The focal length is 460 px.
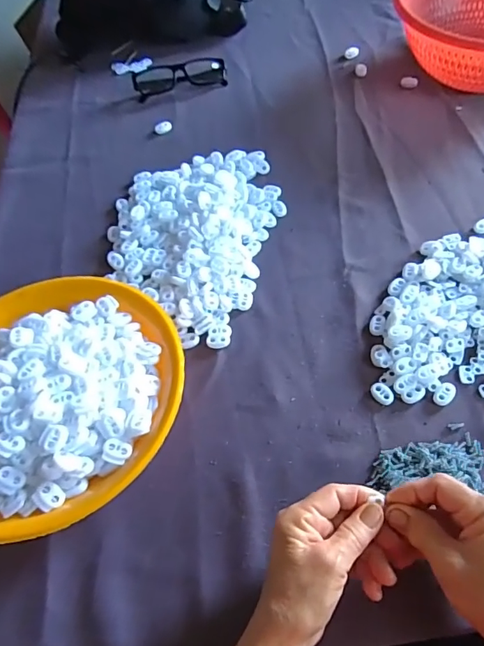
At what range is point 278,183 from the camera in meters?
0.58

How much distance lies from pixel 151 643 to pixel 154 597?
0.096ft

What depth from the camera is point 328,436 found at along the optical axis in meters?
0.39

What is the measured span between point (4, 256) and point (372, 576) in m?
0.52

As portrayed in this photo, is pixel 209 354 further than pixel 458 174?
No

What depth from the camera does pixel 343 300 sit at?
0.47 meters

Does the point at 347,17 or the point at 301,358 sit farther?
the point at 347,17

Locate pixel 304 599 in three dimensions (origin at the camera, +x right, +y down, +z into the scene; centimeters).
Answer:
(3.8, 16.6, 26.3)

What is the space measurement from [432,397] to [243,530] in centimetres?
19.8

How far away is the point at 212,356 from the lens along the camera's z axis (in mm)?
458

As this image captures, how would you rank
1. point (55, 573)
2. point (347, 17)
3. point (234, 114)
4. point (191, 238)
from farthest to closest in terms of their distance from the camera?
point (347, 17), point (234, 114), point (191, 238), point (55, 573)

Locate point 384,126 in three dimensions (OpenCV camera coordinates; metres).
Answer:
(0.191, -0.258, 0.616)

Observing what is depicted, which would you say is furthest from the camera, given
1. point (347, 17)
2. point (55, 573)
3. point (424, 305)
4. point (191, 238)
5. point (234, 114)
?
point (347, 17)

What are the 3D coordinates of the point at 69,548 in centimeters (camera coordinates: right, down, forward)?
(-13.6, 18.2, 37.9)

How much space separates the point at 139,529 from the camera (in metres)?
0.38

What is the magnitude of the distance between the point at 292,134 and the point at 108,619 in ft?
1.89

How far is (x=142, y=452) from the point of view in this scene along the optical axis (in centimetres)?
38.0

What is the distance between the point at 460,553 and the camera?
0.855 ft

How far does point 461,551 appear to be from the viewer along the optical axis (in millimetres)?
261

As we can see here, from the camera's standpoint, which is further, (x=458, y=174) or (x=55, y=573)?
(x=458, y=174)

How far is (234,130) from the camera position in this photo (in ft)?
2.15

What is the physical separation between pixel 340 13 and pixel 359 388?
690 millimetres

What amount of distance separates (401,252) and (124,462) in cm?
34.5
